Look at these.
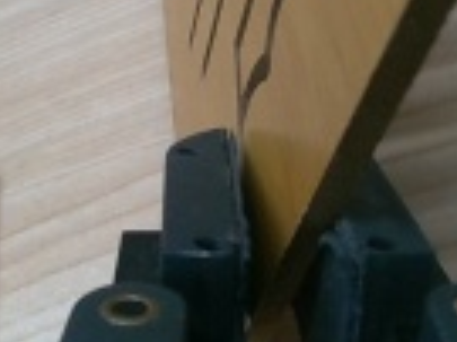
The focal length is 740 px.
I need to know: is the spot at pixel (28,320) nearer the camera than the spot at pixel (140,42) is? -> Yes
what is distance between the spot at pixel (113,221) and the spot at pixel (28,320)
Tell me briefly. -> 2.8 centimetres or so.
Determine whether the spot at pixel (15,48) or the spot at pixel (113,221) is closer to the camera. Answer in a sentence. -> That's the spot at pixel (113,221).
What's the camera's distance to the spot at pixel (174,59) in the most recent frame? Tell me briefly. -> About 17.1 centimetres from the camera.
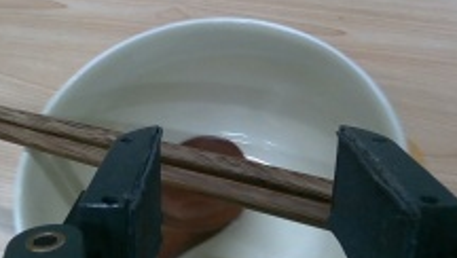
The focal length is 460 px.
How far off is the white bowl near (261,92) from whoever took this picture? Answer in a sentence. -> It's roughly 18.8 centimetres from the lens.
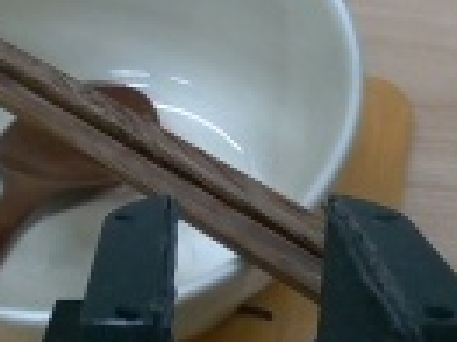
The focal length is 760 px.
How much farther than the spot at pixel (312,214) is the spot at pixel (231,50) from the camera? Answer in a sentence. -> The gap is 8.1 centimetres.
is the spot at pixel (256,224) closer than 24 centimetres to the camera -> Yes
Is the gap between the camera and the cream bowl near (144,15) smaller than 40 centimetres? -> Yes
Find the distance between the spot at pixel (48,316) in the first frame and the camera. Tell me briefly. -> Somewhere near 15.7 centimetres.
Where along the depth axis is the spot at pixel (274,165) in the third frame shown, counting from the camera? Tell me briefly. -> Around 20.4 centimetres.
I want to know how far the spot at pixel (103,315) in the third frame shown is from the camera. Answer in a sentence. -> It's about 7.5 centimetres away.
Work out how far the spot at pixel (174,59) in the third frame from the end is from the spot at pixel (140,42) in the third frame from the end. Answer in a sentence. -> It's about 2.2 centimetres.
